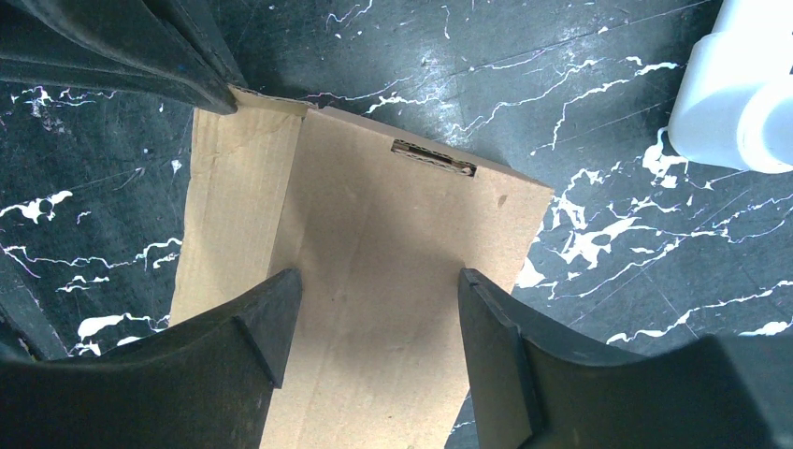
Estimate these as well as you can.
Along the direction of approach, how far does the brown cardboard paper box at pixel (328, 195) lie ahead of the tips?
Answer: ~0.7 in
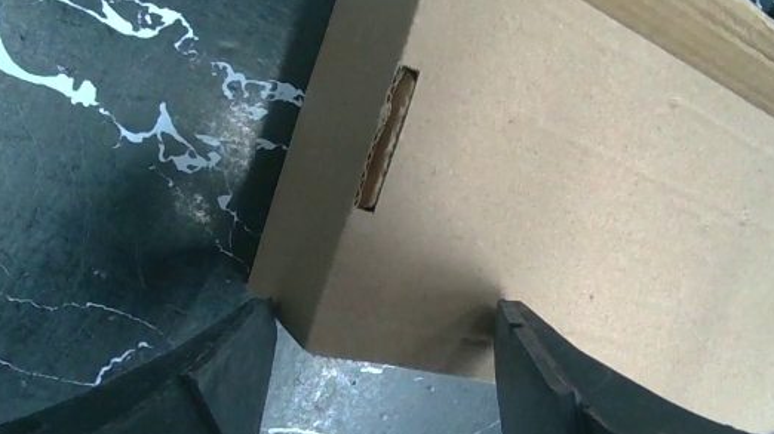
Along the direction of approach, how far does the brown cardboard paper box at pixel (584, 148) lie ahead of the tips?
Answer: ~1.1 in
